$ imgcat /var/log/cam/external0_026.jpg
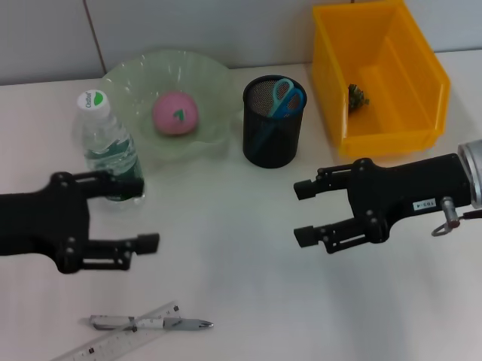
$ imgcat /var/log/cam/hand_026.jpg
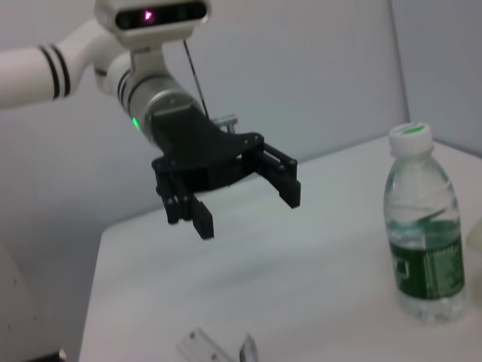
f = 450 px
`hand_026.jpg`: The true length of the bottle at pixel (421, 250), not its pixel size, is 0.18 metres.
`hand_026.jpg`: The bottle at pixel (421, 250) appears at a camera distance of 0.38 metres.
